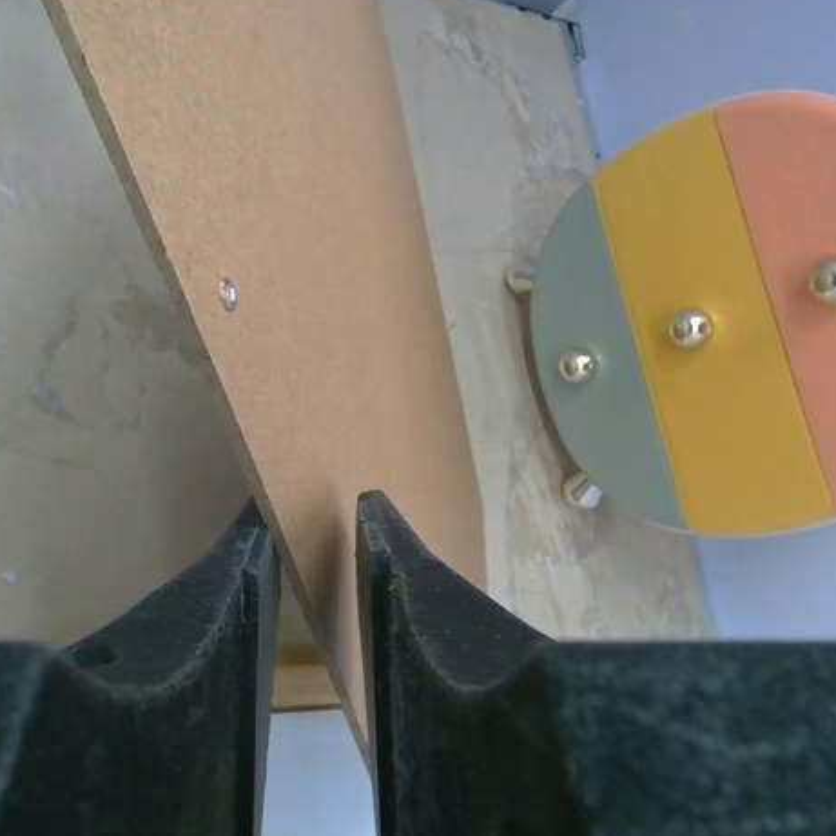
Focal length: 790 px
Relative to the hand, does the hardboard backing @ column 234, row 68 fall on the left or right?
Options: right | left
left
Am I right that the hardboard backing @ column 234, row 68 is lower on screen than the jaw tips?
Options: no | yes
no
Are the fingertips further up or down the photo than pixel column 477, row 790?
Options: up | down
up
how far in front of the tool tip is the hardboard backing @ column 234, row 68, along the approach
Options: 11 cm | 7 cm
7 cm
